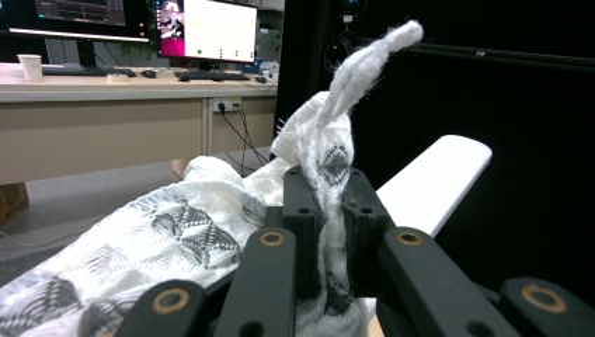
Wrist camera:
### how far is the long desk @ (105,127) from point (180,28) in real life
approx. 2.5 ft

